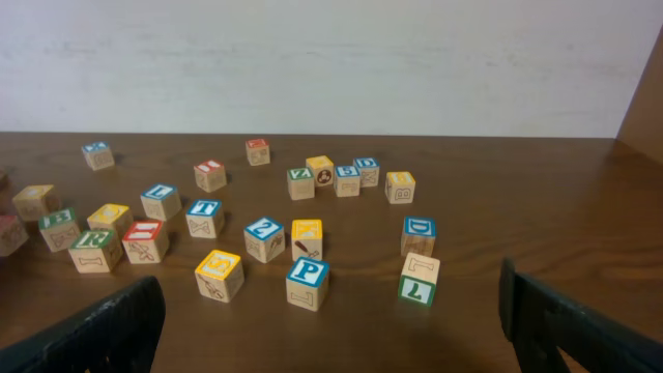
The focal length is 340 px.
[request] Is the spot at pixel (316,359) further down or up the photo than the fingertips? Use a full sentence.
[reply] The spot at pixel (316,359) is further down in the photo.
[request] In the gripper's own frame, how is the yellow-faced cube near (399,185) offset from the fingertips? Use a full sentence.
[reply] Go 8.7 cm to the right, 10.6 cm down and 31.5 cm forward.
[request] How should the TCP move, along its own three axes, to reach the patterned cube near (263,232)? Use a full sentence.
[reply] It's 6.6 cm to the left, 11.1 cm down and 21.2 cm forward in the gripper's frame.
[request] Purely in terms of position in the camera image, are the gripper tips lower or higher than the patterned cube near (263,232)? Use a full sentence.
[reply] The gripper tips are lower in the camera image.
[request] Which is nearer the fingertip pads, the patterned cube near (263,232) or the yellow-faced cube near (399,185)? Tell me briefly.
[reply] The patterned cube is nearer.
